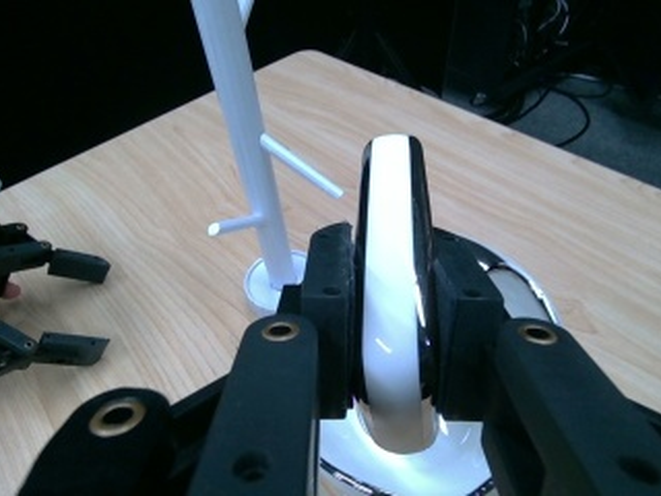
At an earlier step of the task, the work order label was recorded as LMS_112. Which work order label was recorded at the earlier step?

The work order label recorded at the earlier step was LMS_112.

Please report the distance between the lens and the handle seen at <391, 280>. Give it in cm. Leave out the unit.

8.8

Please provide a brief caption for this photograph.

Robot gripper working beside a pegged stand

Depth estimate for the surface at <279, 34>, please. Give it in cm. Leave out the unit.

115.3

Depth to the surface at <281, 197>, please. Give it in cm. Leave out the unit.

42.1

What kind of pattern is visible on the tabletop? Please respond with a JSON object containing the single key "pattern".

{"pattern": "wood grain"}

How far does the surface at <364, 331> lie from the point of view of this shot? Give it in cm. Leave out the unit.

8.4

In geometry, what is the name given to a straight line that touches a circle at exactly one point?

A straight line that touches a circle at exactly one point is called a tangent.

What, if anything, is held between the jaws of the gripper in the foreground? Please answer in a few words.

A glossy white and black curved piece

